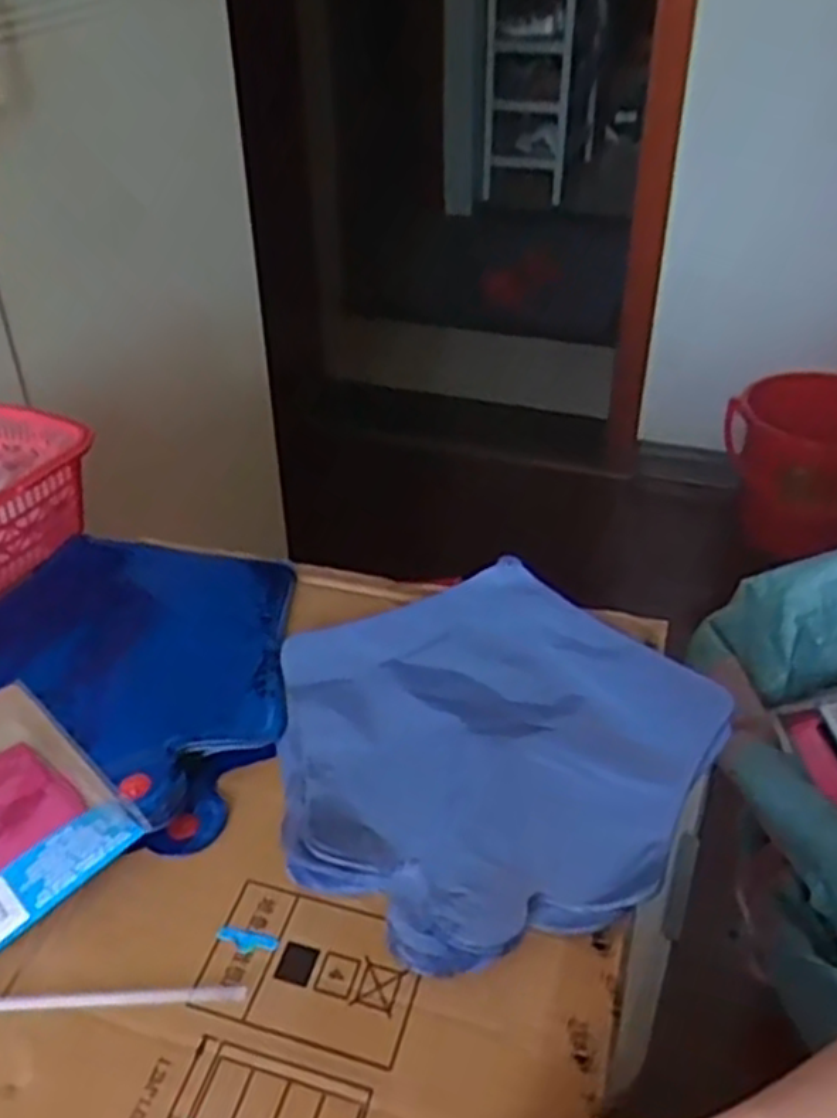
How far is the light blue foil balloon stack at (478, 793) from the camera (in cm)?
51.9
